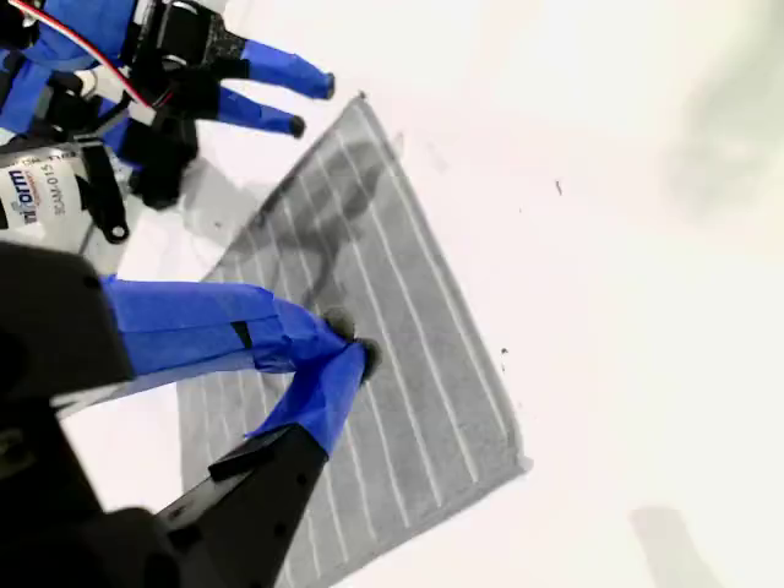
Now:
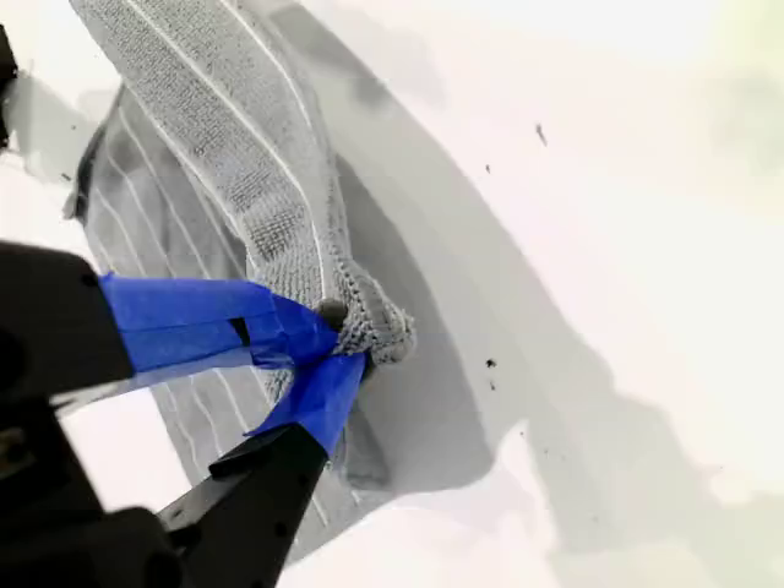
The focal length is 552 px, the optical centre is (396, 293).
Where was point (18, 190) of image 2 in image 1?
[151, 232]
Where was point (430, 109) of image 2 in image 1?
[478, 167]
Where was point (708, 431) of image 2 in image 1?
[661, 394]
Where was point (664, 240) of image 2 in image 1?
[634, 254]
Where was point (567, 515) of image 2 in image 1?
[554, 469]
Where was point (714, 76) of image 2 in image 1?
[671, 144]
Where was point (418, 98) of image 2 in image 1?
[471, 160]
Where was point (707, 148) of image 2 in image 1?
[665, 191]
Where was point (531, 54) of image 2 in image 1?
[551, 131]
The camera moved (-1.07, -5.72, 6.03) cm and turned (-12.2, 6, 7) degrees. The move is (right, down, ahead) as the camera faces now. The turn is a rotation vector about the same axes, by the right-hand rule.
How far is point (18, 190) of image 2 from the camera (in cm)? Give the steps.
In image 1: (151, 232)
Lens distortion: small
Without the rotation = (151, 232) rotated by (12.2, -6, -7) degrees = (51, 139)
Shift in y = 139 - 190 = -51 px
Pixels from centre = 139 - 293 = -154 px
Depth = (focal length · move down - pixels from centre · move ahead) / shift = (552 · (-5.72) - (-154) · 6.03) / (-51) = (-3157.44 - (-928.62)) / (-51) = -2228.82 / (-51) = 43.7 cm
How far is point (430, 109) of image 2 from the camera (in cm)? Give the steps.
In image 1: (478, 167)
Lens distortion: small
Without the rotation = (478, 167) rotated by (12.2, -6, -7) degrees = (399, 31)
Shift in y = 31 - 109 = -78 px
Pixels from centre = 31 - 293 = -262 px
Depth = (focal length · move down - pixels from centre · move ahead) / shift = (552 · (-5.72) - (-262) · 6.03) / (-78) = (-3157.44 - (-1579.86)) / (-78) = -1577.58 / (-78) = 20.2 cm
